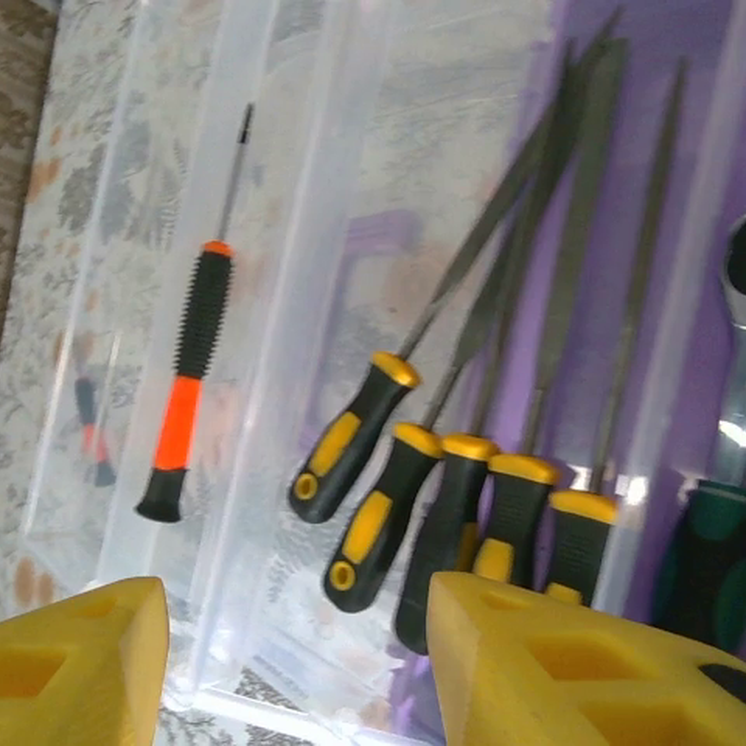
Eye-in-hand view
Tapping the green-handled ratchet near 721,530 on its left side as the camera sees it: will that move the green-handled ratchet near 721,530 away from the lid near 302,233?
Yes.
Pushing the green-handled ratchet near 721,530 from its left side in the image, would it travel toward the middle or the edge of the photo?
The edge.
